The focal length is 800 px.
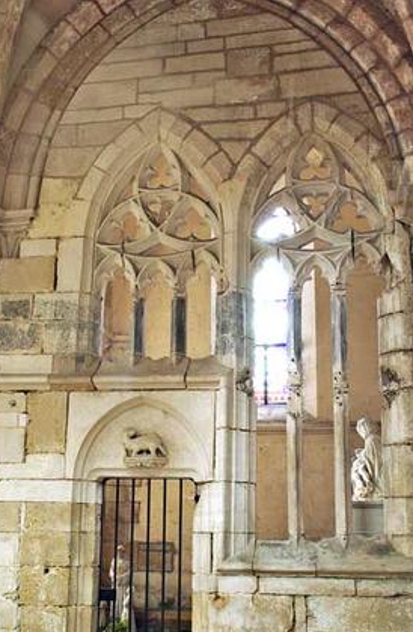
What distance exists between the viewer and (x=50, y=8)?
5.89 metres

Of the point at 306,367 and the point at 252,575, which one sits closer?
the point at 252,575

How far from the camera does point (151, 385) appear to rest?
5.46m

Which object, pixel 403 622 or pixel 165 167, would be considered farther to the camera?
pixel 165 167

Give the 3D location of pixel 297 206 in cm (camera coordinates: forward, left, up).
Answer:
(587, -66, 79)

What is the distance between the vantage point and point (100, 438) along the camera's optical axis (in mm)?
5545

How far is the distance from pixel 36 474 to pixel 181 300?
161cm

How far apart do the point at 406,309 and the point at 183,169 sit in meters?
1.99

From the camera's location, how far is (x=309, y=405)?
966 centimetres

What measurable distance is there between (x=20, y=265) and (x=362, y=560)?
3119mm

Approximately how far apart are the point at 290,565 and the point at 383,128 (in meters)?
2.96

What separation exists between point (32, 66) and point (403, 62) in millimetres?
2631

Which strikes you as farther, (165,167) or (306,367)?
(306,367)

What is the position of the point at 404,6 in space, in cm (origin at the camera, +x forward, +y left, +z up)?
(509, -123, 192)

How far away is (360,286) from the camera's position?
1001 centimetres

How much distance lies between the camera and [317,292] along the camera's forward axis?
9968 millimetres

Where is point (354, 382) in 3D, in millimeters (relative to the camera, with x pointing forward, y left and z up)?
(9739, -1800, -815)

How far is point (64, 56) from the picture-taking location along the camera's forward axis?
19.6 feet

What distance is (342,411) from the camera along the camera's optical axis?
5414mm

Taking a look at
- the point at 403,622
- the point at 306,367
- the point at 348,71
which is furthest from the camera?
the point at 306,367

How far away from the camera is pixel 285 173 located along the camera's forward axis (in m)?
5.91

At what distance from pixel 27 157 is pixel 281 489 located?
5226mm

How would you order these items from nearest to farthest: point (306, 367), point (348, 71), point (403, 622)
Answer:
point (403, 622) < point (348, 71) < point (306, 367)
